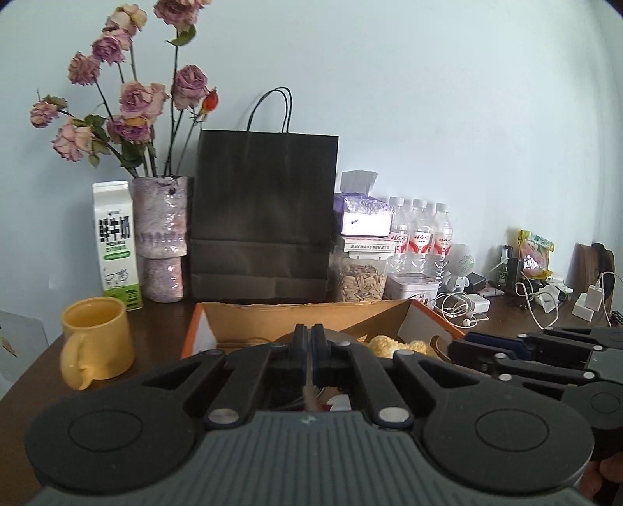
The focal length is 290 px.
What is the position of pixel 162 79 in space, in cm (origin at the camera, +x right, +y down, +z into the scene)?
(-31.6, -38.9, 48.1)

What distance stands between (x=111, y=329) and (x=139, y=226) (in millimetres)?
240

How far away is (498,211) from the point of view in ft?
2.283

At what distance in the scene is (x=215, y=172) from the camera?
476 millimetres

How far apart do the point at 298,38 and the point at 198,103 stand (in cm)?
31.3

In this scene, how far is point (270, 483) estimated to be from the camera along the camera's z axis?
39mm

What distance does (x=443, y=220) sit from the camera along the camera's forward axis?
63.9 cm

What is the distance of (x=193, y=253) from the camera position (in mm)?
499

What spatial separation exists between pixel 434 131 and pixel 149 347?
736 mm

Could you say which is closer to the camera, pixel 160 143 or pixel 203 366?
pixel 203 366

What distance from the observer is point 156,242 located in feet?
1.531

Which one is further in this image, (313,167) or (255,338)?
(313,167)

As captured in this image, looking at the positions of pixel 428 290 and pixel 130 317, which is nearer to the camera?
pixel 130 317

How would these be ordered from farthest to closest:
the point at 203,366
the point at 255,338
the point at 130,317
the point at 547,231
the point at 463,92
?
the point at 547,231
the point at 463,92
the point at 130,317
the point at 255,338
the point at 203,366

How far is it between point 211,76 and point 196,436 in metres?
0.650

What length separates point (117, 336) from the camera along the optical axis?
28.6 centimetres

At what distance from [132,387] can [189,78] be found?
0.445 meters

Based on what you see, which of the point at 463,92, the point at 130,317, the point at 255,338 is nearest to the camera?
the point at 255,338

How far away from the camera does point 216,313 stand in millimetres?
379

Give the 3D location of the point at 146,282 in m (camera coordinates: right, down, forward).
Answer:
(-0.320, 0.045, 0.507)

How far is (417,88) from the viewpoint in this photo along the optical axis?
1.885 ft

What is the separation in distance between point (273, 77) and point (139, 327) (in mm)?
551

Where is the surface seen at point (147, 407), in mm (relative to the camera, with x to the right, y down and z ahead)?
(-39, 36, 56)
